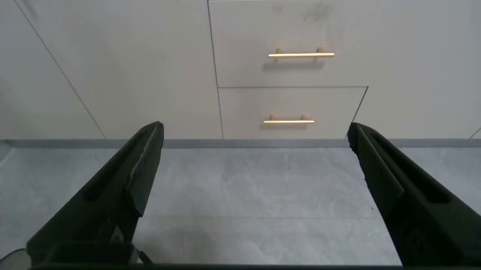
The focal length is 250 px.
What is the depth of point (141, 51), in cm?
59.5
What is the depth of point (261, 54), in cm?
60.1
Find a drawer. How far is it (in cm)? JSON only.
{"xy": [328, 104], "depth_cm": 73.2}
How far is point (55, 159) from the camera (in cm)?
86.3
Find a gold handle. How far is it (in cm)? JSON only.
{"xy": [319, 53], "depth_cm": 58.4}
